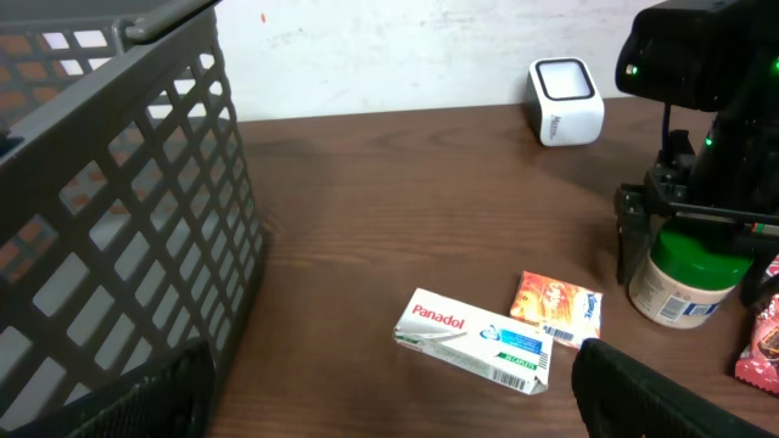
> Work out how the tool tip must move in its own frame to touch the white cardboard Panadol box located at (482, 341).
7.6 cm right, 16.6 cm down, 18.2 cm forward
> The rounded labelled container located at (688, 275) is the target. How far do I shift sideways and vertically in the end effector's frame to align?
23.4 cm right, 10.4 cm down
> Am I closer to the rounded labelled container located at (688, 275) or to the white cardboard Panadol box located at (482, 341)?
the white cardboard Panadol box
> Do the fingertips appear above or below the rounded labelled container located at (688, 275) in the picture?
below
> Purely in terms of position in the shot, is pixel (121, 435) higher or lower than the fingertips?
lower
